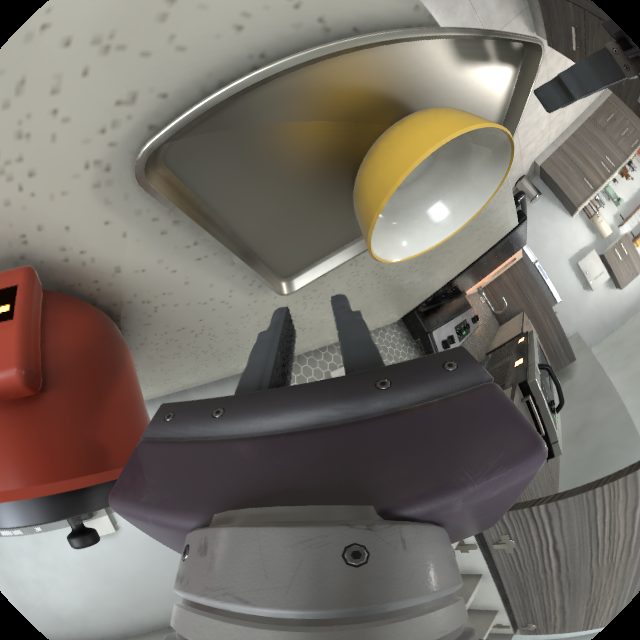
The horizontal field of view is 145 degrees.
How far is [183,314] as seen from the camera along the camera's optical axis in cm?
23.9

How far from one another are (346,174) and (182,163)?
0.122 m

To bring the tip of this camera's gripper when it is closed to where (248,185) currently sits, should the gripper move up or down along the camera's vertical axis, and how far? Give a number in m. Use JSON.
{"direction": "up", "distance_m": 0.085}

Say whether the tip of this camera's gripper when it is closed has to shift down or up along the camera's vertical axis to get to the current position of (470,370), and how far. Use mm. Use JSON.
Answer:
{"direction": "down", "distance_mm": 17}

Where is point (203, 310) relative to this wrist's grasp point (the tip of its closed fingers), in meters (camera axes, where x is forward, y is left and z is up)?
(0.068, 0.121, 0.007)

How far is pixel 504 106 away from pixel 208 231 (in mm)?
304

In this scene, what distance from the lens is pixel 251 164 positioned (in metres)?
0.131

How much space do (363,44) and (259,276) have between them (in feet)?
0.650

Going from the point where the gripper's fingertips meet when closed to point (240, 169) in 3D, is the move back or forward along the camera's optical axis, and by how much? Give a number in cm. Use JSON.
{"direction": "back", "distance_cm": 5.5}

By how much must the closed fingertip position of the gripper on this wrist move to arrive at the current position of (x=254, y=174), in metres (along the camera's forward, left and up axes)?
(-0.047, 0.037, 0.090)

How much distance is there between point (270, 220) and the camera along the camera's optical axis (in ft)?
0.611

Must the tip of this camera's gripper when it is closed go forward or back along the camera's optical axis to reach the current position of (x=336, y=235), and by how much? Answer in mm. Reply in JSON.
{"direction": "forward", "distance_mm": 66}

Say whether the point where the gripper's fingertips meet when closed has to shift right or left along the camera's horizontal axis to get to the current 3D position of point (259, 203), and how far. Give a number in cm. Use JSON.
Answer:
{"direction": "left", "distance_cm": 3.8}

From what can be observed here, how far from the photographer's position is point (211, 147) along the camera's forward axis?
0.106 meters

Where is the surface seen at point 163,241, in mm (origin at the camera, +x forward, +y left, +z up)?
(147, 109, 55)

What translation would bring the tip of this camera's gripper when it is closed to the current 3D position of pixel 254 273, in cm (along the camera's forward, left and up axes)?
(3.1, 5.3, 3.8)

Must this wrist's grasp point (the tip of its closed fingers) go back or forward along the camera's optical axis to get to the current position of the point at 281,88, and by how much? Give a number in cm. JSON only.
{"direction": "back", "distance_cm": 9.4}

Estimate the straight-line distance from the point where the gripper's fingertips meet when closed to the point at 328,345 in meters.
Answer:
0.575

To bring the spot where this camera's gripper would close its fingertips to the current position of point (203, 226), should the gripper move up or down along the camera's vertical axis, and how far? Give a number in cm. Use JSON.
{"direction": "up", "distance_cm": 5.6}

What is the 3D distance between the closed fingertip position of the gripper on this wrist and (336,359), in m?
0.571
